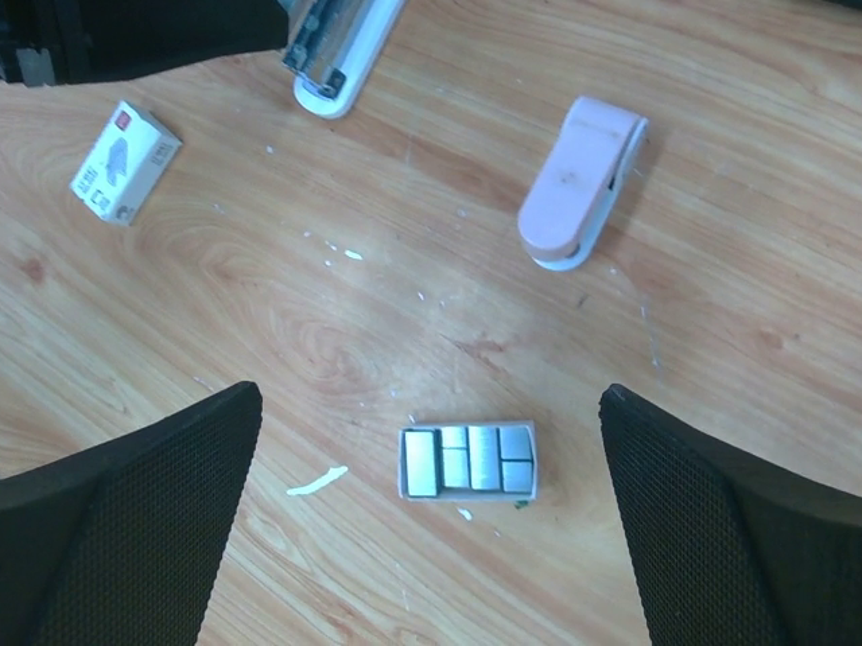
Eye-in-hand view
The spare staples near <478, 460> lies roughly 98 mm from the fingertips.
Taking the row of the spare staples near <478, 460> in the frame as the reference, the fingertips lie above it.
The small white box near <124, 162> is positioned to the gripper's left.
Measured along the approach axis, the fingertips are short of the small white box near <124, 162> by 163 mm.
